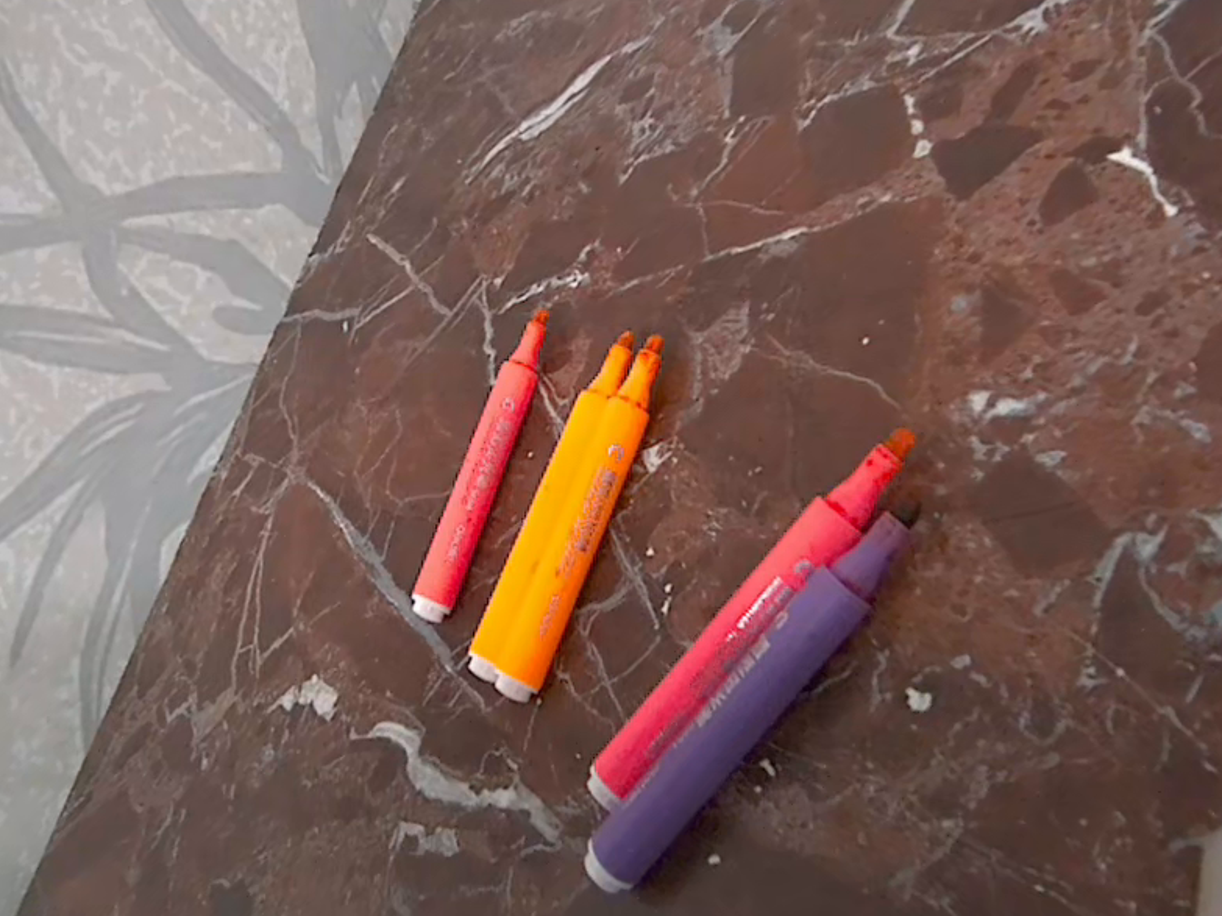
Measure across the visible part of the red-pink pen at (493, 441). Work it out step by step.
Real size ≈ 12.4 cm
Endpoints: (425, 620), (544, 310)
Size in pixels = √((544 − 425)² + (620 − 310)²) = 332 px
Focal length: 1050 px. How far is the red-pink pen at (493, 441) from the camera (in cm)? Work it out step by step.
Distance from the camera = focal length × real size ÷ size in pixels = 1050 × 12.4 ÷ 332 = 39.2 cm
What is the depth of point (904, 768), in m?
0.240
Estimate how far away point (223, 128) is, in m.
0.718
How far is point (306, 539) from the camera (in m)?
0.512
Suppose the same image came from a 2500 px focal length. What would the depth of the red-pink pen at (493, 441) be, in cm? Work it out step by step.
Distance from the camera = focal length × real size ÷ size in pixels = 2500 × 12.4 ÷ 332 = 93.4 cm
